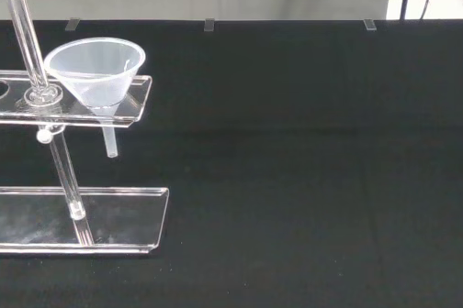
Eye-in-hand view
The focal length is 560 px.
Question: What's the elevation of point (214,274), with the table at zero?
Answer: Around 0.000 meters

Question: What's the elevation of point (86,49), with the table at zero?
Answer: Around 0.210 meters

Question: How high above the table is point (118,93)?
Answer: Around 0.195 meters

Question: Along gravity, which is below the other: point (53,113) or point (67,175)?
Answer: Point (67,175)

